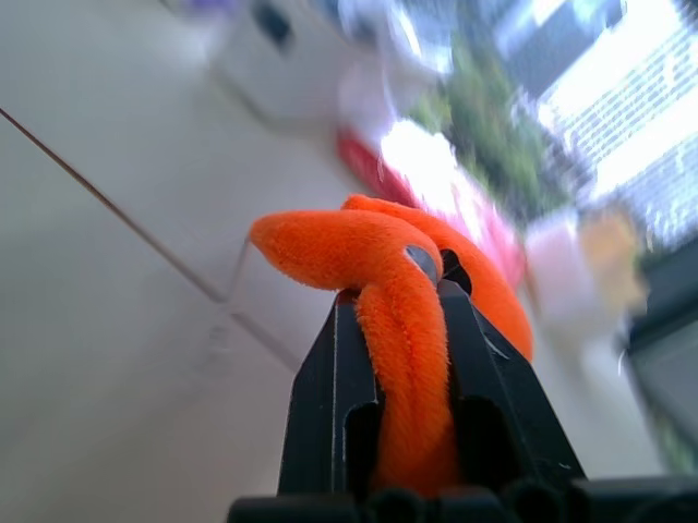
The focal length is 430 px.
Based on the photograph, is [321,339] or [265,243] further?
[265,243]

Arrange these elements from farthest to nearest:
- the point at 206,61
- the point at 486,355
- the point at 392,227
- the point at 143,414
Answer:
the point at 206,61 → the point at 143,414 → the point at 392,227 → the point at 486,355

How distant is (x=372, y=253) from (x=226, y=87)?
0.24 metres

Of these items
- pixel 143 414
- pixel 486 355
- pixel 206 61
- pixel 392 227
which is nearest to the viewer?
pixel 486 355

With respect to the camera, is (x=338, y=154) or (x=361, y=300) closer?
(x=361, y=300)

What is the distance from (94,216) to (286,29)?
193 mm

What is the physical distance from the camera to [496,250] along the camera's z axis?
0.41 metres

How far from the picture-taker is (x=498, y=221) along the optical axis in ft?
1.44

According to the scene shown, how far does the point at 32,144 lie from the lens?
0.541 feet

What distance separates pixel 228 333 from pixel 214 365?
0.02m

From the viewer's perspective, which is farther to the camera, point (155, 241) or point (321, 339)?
point (155, 241)

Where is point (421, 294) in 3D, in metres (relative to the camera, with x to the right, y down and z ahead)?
(0.013, 0.005, 0.072)

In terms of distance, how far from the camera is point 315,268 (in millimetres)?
95

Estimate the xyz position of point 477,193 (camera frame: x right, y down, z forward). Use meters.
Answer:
(0.139, -0.071, 0.446)

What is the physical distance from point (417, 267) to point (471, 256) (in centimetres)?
3.6

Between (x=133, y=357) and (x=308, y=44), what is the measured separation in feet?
0.79

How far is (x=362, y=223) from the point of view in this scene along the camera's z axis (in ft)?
0.30

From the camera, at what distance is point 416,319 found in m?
0.07

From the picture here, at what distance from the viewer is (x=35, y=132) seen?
169 millimetres

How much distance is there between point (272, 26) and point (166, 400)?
249mm

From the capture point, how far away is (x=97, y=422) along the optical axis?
4.80 inches

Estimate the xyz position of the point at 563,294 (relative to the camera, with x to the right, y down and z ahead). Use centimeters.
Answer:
(22.5, 3.4, 43.7)

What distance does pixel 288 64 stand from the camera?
0.30 meters
